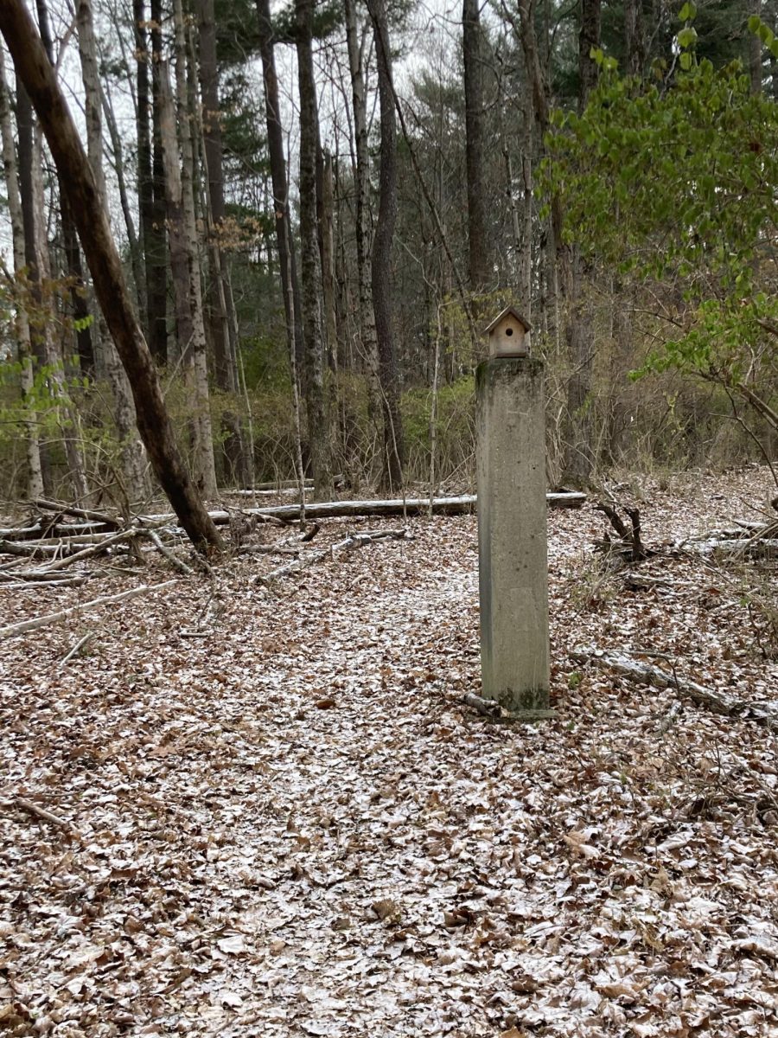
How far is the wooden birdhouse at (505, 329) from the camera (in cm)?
417.2
